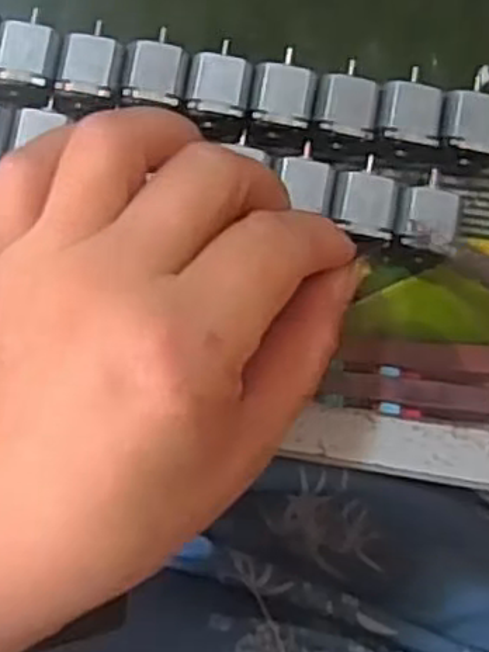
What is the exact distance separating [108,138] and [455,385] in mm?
139

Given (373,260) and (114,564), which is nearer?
(114,564)

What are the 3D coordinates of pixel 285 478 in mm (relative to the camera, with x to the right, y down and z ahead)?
(19, 71, 448)

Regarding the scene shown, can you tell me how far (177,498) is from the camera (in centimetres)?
21.0

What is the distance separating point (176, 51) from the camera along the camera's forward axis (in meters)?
0.26

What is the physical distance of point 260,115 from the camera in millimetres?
259

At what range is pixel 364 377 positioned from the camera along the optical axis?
281 mm

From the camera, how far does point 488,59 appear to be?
0.28 m

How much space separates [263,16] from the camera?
10.69 inches

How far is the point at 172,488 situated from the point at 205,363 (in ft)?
0.10

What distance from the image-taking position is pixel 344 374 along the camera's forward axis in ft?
0.92

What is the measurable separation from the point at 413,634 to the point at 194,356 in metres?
0.29

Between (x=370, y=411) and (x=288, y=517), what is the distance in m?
0.19

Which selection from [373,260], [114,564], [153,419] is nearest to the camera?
[153,419]

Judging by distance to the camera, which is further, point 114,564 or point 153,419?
point 114,564

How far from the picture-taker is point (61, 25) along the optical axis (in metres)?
0.26

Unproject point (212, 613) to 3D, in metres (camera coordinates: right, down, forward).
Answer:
(-0.013, 0.112, 0.377)

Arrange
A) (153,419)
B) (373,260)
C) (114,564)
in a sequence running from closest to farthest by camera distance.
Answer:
(153,419), (114,564), (373,260)

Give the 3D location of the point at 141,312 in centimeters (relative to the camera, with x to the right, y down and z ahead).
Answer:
(-2.2, -0.3, 19.3)

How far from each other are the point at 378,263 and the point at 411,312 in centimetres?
1.8

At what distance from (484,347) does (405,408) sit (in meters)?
0.03

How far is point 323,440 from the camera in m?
0.28
